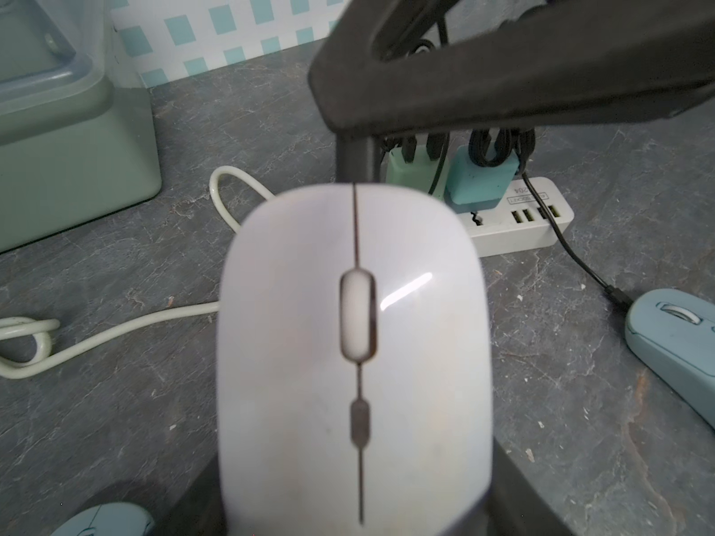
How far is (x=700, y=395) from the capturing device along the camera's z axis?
0.18 meters

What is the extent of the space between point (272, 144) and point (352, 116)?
30.6 centimetres

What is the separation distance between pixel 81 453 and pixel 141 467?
4.2 cm

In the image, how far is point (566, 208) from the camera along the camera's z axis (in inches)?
9.37

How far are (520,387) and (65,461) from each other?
0.29 meters

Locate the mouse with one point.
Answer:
[355, 353]

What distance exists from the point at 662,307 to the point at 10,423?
1.441 ft

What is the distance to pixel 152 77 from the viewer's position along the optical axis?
0.43 metres

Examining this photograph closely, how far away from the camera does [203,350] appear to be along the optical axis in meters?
0.22

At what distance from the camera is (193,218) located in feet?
0.93

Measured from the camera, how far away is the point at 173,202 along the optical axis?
0.29 m

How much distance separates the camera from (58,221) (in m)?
0.26

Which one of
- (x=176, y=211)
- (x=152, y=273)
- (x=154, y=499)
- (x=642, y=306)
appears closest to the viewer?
(x=154, y=499)

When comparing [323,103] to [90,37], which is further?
[90,37]

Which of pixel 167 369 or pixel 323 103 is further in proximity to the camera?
pixel 167 369

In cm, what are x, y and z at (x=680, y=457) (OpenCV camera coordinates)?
(19.1, 10.5, 17.9)

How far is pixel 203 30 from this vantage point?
426 millimetres

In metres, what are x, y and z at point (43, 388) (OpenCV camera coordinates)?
(-0.217, 0.078, 0.210)
